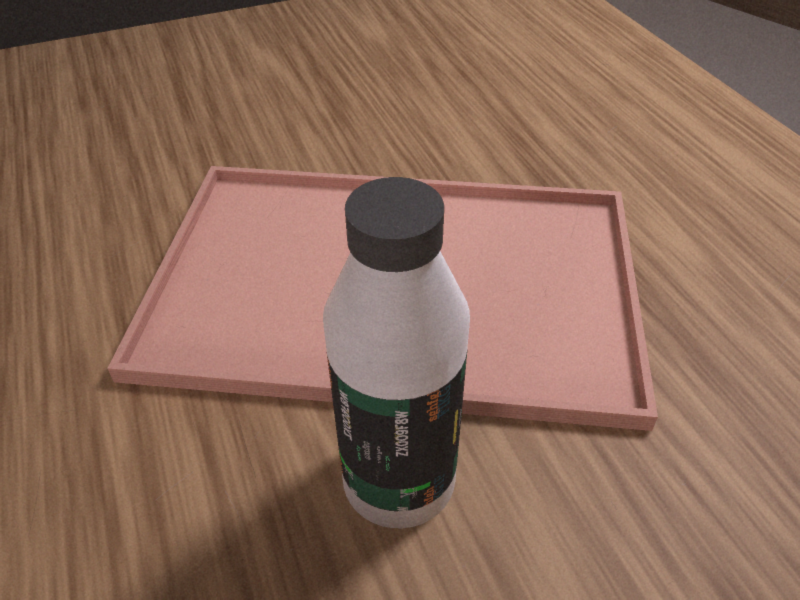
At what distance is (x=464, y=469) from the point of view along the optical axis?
328 millimetres

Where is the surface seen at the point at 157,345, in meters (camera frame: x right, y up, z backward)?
(-0.128, -0.024, -0.378)

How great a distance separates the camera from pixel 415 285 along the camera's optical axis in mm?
221

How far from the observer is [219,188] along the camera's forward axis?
473mm

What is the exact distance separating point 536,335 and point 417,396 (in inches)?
6.05

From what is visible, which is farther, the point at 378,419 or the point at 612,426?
the point at 612,426

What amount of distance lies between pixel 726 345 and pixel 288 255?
0.25 metres

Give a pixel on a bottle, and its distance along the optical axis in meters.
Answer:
(397, 355), 0.229 meters

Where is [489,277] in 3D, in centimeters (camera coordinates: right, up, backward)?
(5.1, 1.3, -41.2)

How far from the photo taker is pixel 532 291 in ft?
1.32

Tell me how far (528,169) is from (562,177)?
0.02 metres

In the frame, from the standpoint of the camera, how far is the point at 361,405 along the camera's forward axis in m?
0.25

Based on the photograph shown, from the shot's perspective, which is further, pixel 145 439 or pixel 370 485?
pixel 145 439

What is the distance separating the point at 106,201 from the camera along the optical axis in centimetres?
46.9

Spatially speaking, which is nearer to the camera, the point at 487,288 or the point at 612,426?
the point at 612,426

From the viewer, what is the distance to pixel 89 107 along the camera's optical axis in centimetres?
55.1

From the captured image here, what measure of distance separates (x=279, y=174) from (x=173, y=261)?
0.10m

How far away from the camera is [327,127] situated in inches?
20.83
